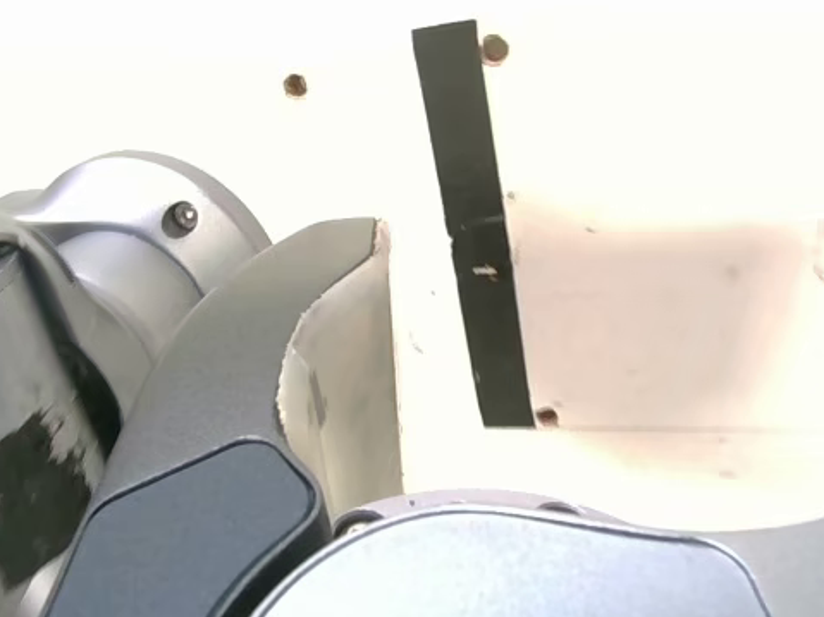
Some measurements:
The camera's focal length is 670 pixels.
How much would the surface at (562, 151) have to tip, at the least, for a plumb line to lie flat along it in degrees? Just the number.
90
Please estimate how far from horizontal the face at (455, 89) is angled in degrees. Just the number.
0
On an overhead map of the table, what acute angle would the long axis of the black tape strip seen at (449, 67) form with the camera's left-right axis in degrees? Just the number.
79
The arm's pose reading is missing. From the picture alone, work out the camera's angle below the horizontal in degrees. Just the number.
58
